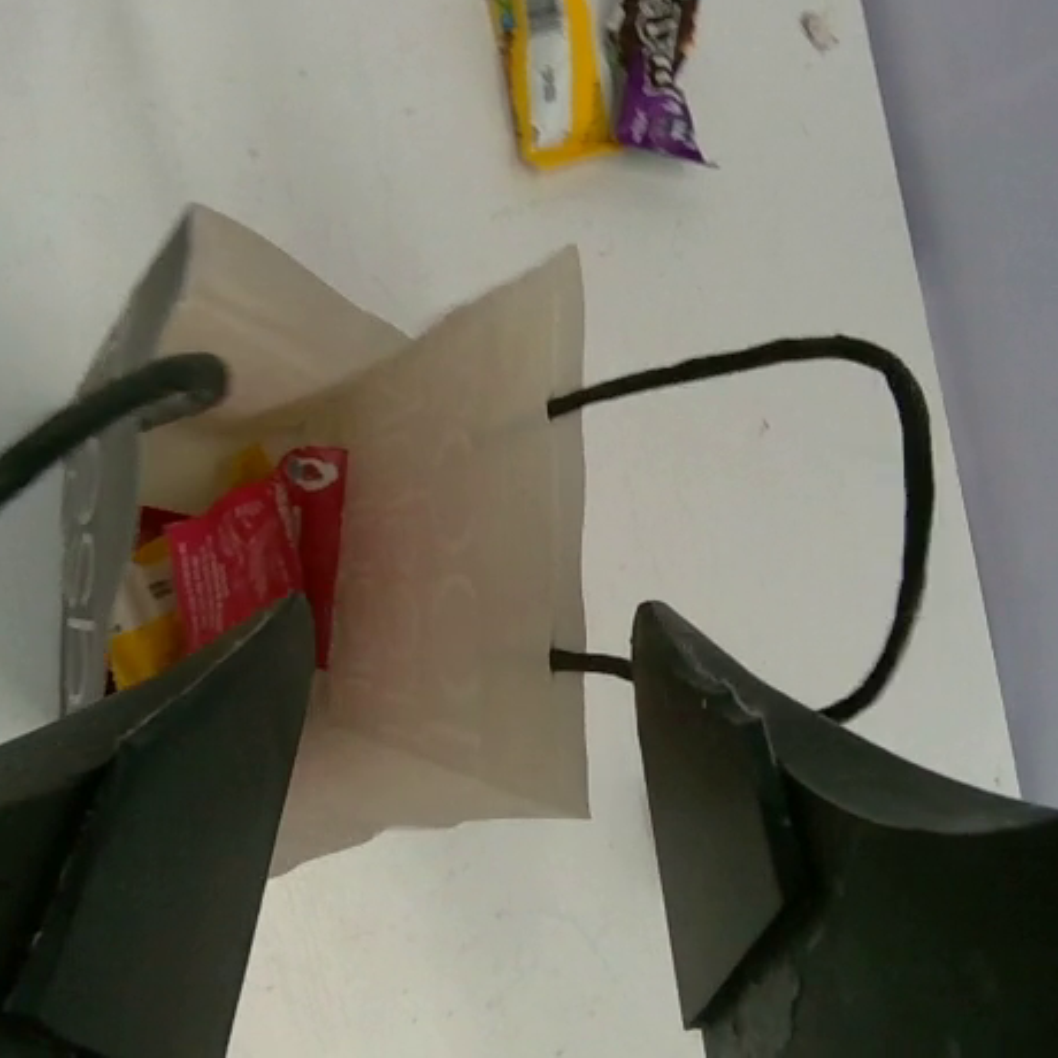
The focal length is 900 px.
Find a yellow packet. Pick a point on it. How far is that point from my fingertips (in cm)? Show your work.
Where the fingertips would meet: pixel (470, 620), depth ≈ 14.9 cm
Yellow packet: pixel (541, 10), depth ≈ 42.9 cm
Forward = object depth - fingertip depth = 42.9 - 14.9 = 28.0 cm
Right of the fingertips ≈ 2.2 cm
Down from the fingertips ≈ -26.1 cm
Distance = √(forward² + right² + down²) = √(28.0² + 2.2² + (-26.1)²) = 38.3 cm
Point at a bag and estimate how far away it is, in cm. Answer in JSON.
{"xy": [470, 564], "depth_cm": 22.3}
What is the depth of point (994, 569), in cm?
61.5
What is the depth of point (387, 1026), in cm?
39.1
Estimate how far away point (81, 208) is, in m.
0.355
